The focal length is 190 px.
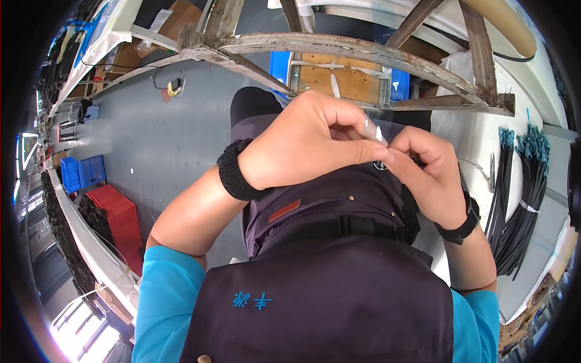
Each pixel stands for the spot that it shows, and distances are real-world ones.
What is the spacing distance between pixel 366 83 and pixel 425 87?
1.616 ft

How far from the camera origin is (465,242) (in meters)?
0.141

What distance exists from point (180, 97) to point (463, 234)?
1.483 meters

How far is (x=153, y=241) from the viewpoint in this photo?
0.648 ft

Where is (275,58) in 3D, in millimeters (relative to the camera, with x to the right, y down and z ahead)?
(-88, -460, 559)

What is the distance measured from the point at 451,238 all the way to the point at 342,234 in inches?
5.76

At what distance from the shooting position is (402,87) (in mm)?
527

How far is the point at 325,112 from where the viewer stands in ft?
0.448

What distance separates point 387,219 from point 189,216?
0.282 meters

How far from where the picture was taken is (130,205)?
1.270 m

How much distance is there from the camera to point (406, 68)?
0.119 m

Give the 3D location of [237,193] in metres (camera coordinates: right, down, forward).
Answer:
(-0.054, 0.007, 0.154)

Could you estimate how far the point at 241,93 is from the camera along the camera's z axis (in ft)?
1.538

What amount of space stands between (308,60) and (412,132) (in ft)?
1.774

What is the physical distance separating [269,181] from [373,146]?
91 mm

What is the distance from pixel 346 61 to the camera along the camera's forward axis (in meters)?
0.520

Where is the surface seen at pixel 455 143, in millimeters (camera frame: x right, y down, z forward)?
(428, -113, 369)

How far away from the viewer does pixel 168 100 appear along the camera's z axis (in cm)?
101.0
